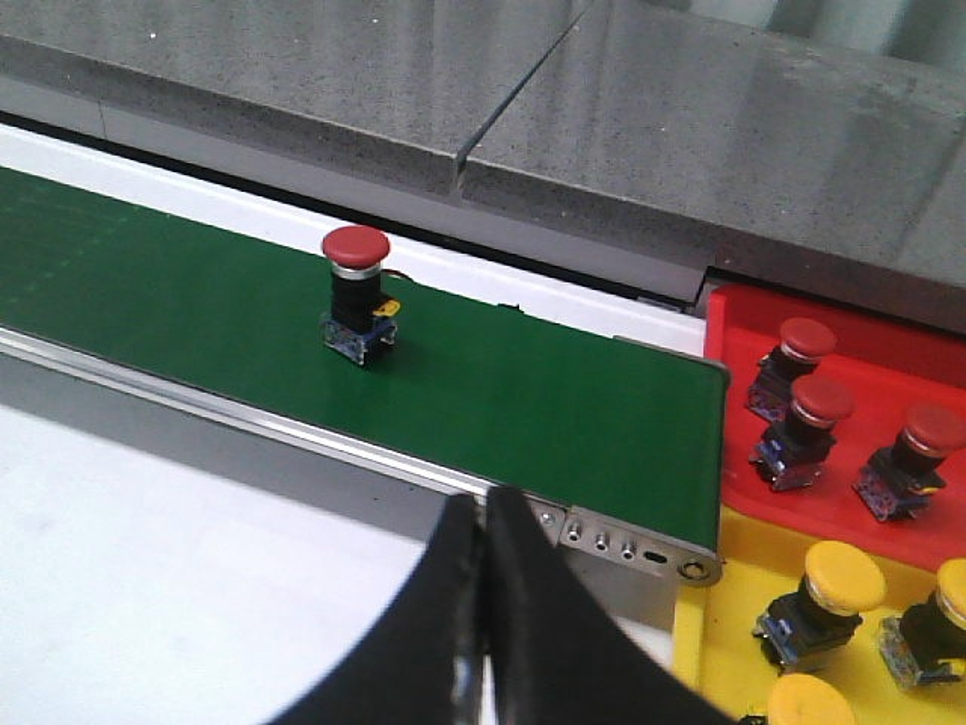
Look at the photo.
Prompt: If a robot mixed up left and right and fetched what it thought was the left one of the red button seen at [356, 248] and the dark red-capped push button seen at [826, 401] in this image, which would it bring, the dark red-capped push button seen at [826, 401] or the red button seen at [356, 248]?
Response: The dark red-capped push button.

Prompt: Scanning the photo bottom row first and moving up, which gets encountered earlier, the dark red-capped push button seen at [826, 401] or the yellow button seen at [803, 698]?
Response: The yellow button.

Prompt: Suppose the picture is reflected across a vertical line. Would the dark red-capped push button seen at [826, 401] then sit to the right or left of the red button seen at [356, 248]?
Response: Left.

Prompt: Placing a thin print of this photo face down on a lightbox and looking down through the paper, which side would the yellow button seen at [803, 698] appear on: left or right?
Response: Left.

